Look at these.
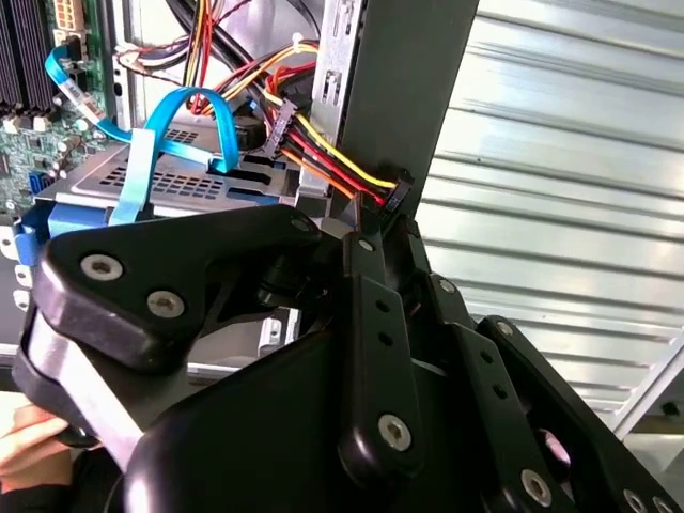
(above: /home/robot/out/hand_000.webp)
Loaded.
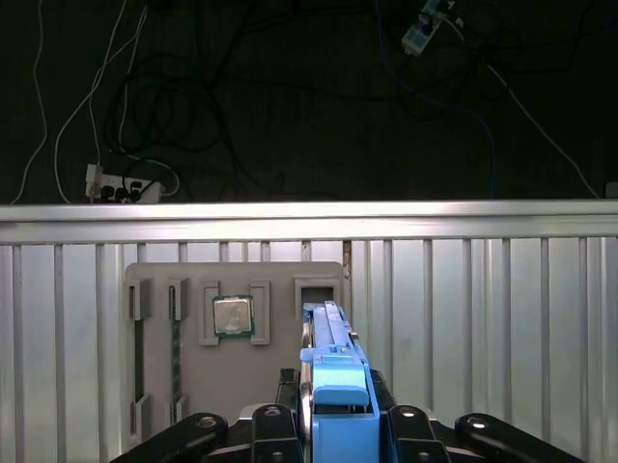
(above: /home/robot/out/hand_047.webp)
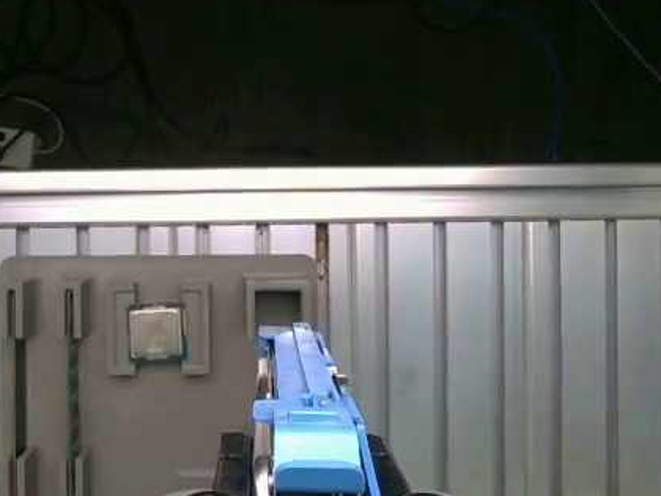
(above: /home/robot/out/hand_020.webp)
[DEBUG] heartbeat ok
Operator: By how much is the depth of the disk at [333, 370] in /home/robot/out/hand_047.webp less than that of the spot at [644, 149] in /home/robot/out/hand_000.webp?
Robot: 0.221 metres
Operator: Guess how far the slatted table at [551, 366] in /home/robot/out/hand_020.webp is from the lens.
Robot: 0.442 metres
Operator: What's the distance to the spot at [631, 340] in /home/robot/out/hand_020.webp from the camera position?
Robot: 0.449 metres
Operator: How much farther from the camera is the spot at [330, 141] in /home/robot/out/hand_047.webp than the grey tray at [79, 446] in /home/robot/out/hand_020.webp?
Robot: 0.815 metres
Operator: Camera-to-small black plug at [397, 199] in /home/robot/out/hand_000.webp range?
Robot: 0.154 metres
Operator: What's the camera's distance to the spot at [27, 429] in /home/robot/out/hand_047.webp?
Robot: 0.360 metres
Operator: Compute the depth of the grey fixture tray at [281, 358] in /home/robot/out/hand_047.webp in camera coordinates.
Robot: 0.358 metres
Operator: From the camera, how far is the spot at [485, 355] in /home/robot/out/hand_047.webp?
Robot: 0.375 metres
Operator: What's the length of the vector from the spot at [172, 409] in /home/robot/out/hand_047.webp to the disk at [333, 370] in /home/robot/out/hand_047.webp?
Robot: 0.277 metres
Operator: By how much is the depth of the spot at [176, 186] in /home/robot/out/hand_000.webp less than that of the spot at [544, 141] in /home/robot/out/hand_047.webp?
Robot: 1.015 metres
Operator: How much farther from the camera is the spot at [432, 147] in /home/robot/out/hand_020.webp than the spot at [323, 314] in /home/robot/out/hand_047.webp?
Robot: 1.070 metres
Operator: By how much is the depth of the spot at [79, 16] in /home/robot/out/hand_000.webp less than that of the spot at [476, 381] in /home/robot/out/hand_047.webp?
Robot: 0.113 metres
